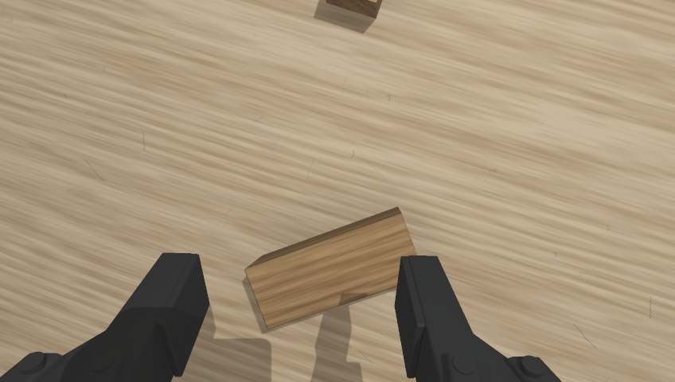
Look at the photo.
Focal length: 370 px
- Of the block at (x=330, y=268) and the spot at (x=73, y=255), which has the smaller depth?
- The block at (x=330, y=268).
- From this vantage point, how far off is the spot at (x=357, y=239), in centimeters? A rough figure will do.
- 18 cm.
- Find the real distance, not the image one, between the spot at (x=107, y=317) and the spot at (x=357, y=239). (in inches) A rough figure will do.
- 7 in.
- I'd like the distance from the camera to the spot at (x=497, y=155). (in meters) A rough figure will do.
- 0.21 m.
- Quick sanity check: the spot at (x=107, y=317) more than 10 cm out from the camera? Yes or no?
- Yes.
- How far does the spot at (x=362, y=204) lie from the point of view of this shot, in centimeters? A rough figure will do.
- 22 cm.
